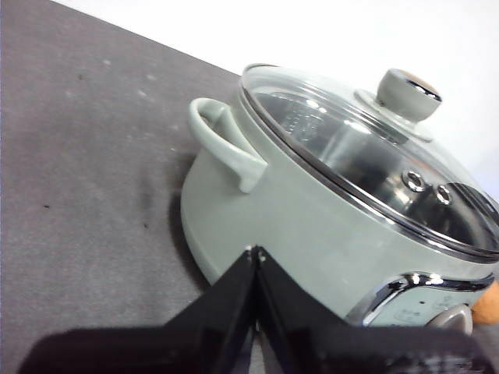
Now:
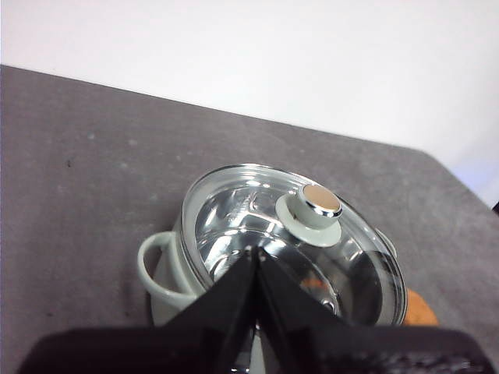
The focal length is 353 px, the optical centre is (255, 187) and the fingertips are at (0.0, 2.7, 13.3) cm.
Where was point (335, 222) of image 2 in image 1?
[433, 112]
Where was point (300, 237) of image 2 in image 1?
[391, 124]
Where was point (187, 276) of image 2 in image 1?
[255, 142]
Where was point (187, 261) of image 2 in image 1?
[256, 124]
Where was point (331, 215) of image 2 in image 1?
[433, 97]
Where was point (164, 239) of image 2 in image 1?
[215, 110]
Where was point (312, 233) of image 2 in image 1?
[403, 122]
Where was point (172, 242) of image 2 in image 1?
[229, 112]
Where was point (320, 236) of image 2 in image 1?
[412, 128]
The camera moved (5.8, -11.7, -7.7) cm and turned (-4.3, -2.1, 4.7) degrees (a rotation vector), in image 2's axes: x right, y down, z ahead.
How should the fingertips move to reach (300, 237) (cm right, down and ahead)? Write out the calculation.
In image 1: (391, 124)
Lens distortion: small
With the camera's turn undone = (391, 124) rotated by (4.3, 2.1, -4.7) degrees = (402, 83)
Shift in y = 83 - 237 = -154 px
Pixels from centre = 83 - 187 = -104 px
Depth = (focal length * move down - pixels from centre * move ahead) / shift = (353 * (-11.7) - (-104) * (-7.7)) / (-154) = (-4130.1 - 800.8) / (-154) = -4930.9 / (-154) = 32.0 cm
Right of the camera = (x - centre x) * depth / focal length = (300 - 255) * 32.0 / 353 = 4.1 cm
Down from the camera = (y - centre y) * depth / focal length = (237 - 187) * 32.0 / 353 = 4.5 cm
From the fingertips = (right, down, depth) - fingertips = (4.1, 4.5, 32.0) - (0.0, 2.7, 13.3) = (4.1, 1.8, 18.7) cm
Would the fingertips close on that exact spot? no
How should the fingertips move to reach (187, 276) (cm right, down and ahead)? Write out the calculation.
In image 1: (255, 142)
Lens distortion: small
With the camera's turn undone = (255, 142) rotated by (4.3, 2.1, -4.7) degrees = (263, 114)
Shift in y = 114 - 276 = -162 px
Pixels from centre = 114 - 187 = -73 px
Depth = (focal length * move down - pixels from centre * move ahead) / shift = (353 * (-11.7) - (-73) * (-7.7)) / (-162) = (-4130.1 - 562.1) / (-162) = -4692.2 / (-162) = 29.0 cm
Right of the camera = (x - centre x) * depth / focal length = (187 - 255) * 29.0 / 353 = -5.6 cm
Down from the camera = (y - centre y) * depth / focal length = (276 - 187) * 29.0 / 353 = 7.3 cm
From the fingertips = (right, down, depth) - fingertips = (-5.6, 7.3, 29.0) - (0.0, 2.7, 13.3) = (-5.6, 4.6, 15.7) cm
Would the fingertips close on that exact spot? no
